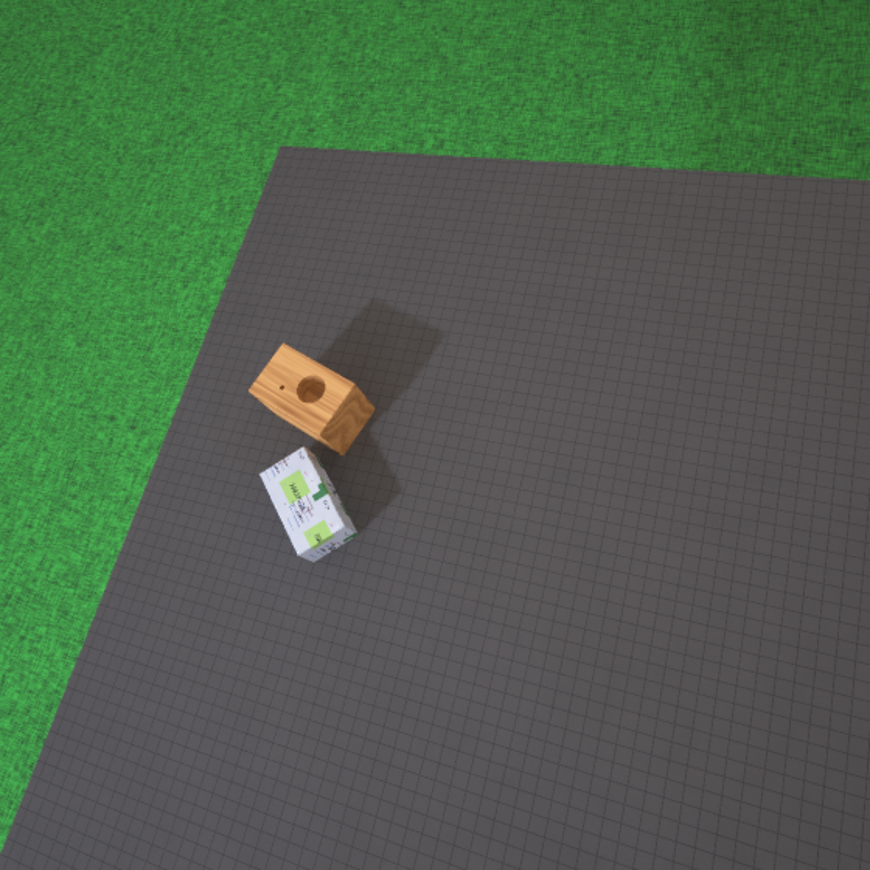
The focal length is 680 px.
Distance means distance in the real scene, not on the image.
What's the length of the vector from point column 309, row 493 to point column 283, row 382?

4.0 inches

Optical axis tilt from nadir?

24°

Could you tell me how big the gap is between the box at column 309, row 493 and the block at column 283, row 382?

0.5 inches

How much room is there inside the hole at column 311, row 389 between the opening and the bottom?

0.7 inches

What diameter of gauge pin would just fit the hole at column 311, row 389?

1.1 inches

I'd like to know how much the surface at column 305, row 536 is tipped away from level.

0°

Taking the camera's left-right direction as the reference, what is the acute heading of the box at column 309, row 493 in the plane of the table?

60°

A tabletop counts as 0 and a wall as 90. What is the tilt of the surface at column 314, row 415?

0°

